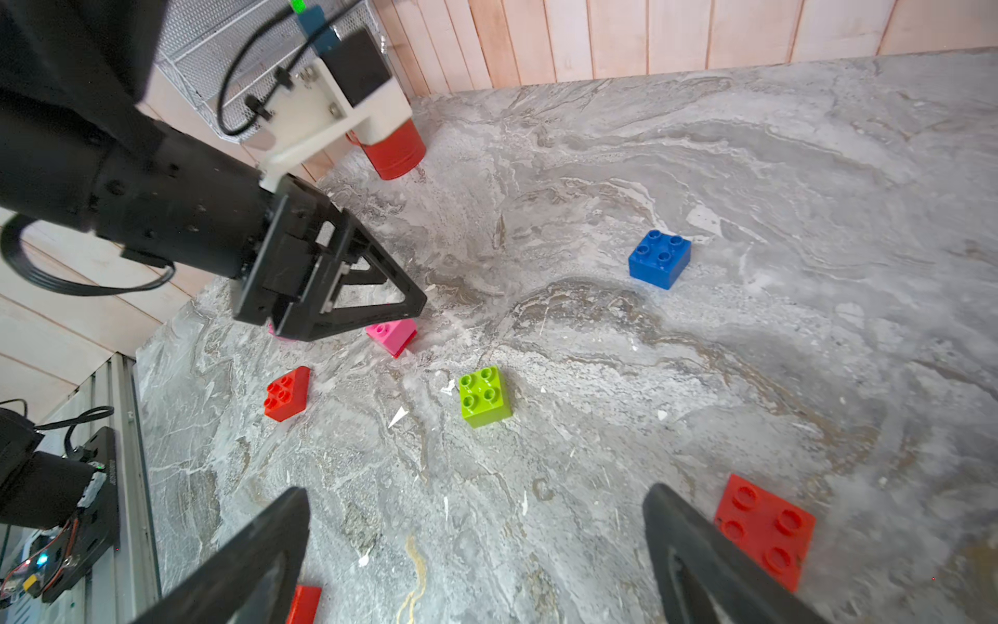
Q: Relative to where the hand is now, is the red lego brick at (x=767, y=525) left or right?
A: Right
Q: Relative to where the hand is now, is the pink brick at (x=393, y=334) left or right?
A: Left
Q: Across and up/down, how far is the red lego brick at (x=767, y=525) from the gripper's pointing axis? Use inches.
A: 5.1 inches to the right and 2.6 inches down
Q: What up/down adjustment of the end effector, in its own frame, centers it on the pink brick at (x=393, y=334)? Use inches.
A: 3.1 inches down
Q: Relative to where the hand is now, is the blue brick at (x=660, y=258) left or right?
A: Right
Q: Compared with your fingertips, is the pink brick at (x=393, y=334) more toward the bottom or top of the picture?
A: Top
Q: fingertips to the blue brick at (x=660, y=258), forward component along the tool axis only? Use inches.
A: 7.3 inches
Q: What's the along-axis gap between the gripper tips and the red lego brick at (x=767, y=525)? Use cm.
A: 3.9 centimetres
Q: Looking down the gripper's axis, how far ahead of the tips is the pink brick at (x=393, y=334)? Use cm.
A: 22.0 centimetres
